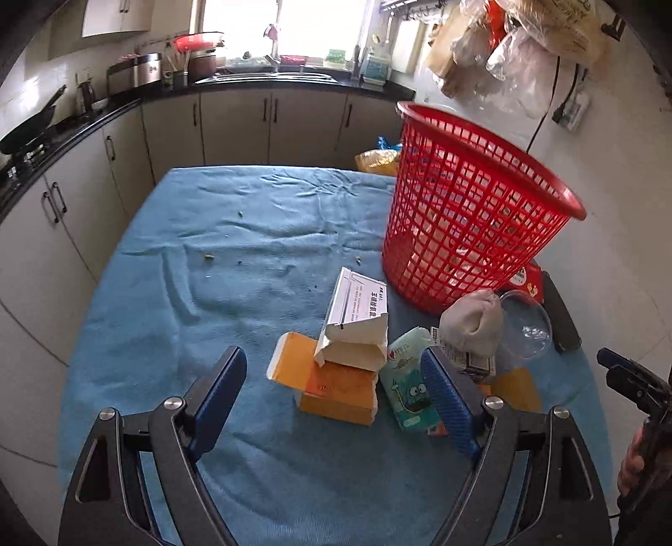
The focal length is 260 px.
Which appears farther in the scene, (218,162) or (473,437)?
(218,162)

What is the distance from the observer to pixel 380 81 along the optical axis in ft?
4.13

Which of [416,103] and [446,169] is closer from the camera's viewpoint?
[446,169]

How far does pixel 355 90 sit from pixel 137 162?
1.17 metres

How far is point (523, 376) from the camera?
18.2 centimetres

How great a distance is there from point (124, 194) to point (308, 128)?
3.237 ft

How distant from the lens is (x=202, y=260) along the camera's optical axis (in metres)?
0.27

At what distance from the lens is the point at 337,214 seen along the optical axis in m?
0.36

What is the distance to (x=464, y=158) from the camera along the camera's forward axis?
5.53 inches

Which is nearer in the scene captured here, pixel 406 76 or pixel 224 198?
pixel 224 198

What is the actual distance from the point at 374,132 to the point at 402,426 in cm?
136.6

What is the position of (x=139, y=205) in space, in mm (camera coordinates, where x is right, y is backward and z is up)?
(-1059, -1064, 407)

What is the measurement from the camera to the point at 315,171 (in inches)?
17.17

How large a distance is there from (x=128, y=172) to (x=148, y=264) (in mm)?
1141

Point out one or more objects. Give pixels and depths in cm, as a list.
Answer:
- tabletop [209,294]: 23.9 cm
- basket [466,209]: 17.0 cm
- worktop [219,269]: 26.0 cm

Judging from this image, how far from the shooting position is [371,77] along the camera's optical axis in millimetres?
1246

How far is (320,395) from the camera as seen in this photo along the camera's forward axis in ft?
0.57

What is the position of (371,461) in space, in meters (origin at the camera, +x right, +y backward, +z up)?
(0.029, -0.165, -0.142)
